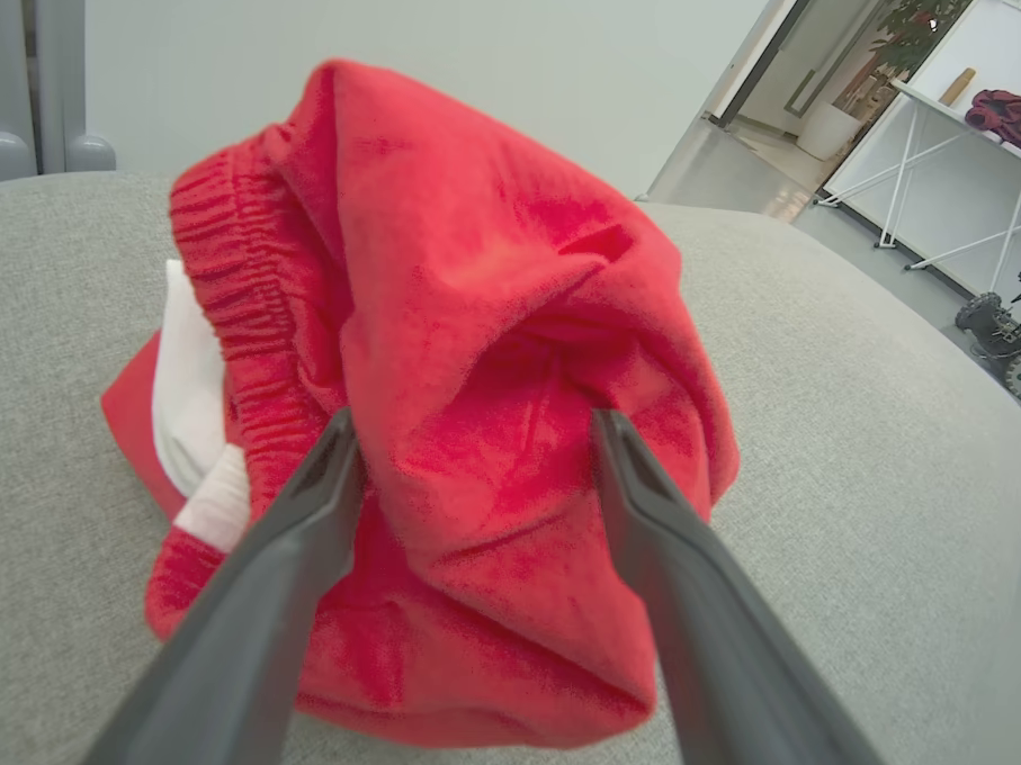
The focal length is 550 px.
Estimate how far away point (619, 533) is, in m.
0.09
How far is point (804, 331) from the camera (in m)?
0.52
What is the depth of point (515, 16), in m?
0.67
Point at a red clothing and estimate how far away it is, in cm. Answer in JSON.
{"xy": [437, 285], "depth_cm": 9.5}
